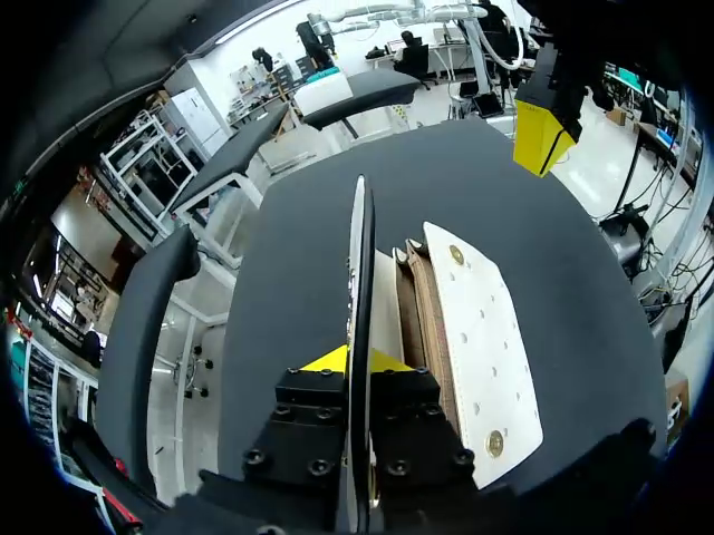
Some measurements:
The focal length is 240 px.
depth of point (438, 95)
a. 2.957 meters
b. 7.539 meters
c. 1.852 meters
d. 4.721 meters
a.
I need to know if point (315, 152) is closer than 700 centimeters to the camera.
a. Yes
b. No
a.
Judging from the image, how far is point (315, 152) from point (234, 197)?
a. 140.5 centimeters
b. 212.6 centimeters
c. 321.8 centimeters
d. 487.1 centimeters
a.
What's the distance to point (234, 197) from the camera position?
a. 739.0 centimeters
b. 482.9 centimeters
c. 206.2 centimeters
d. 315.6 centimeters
d.
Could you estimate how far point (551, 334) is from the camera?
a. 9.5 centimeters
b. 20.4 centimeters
b.
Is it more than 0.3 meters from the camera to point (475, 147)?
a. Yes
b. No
a.
